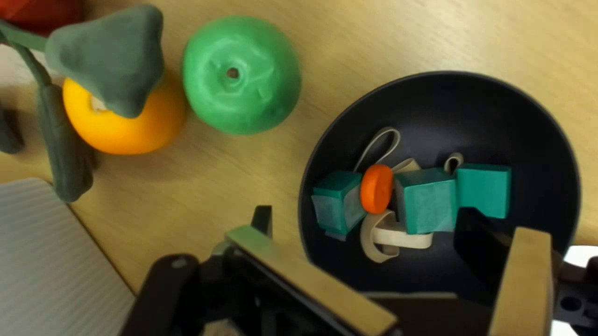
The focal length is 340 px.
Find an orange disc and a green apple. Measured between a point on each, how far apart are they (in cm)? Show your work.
Orange disc: at (376, 189), depth ≈ 24.5 cm
Green apple: at (242, 74), depth ≈ 19.7 cm
Difference in the image plane ≈ 11.2 cm
Depth difference = 24.5 - 19.7 = 4.8 cm
Distance = sqrt(difference in the image plane^2 + depth difference^2) = sqrt(11.2^2 + 4.8^2) = 12.2 cm
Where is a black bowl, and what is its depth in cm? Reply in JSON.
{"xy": [463, 107], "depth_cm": 24.1}
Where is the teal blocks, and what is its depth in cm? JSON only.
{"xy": [484, 189], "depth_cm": 24.3}
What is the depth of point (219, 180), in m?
0.284
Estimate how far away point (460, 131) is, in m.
0.259
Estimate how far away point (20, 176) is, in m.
0.292
